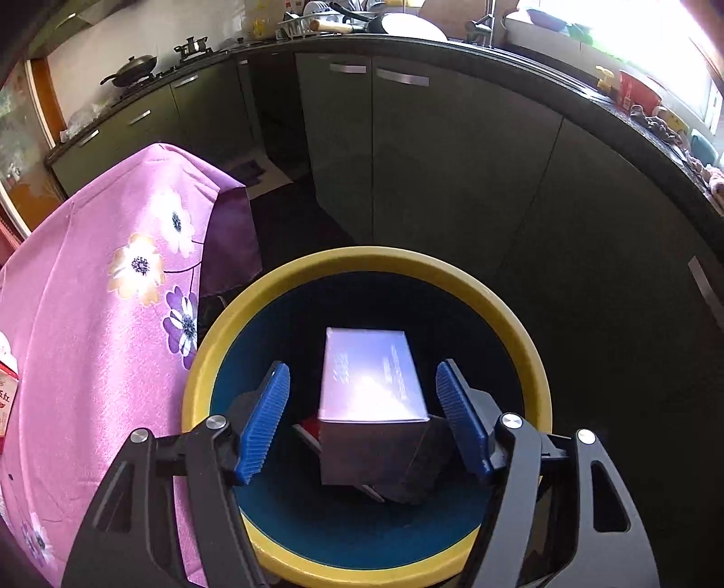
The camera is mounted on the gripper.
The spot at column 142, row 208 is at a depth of 18.6 cm.
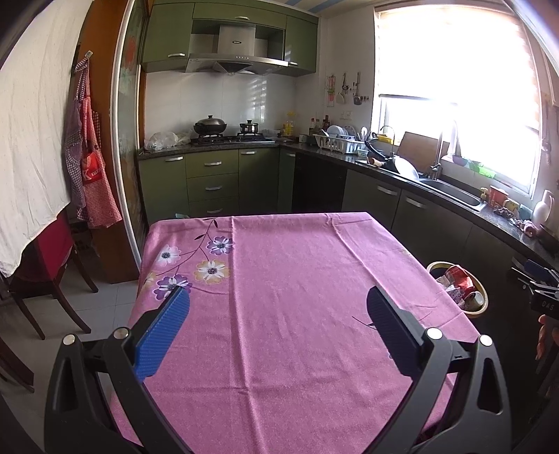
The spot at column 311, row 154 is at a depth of 154.9 cm.
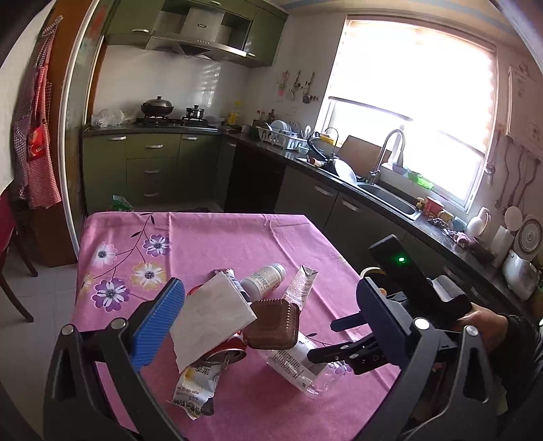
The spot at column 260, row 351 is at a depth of 26.3 cm.
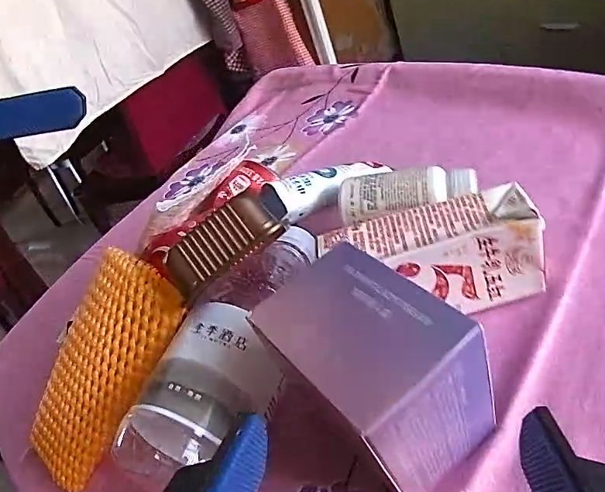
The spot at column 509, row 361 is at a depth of 21.6 cm.
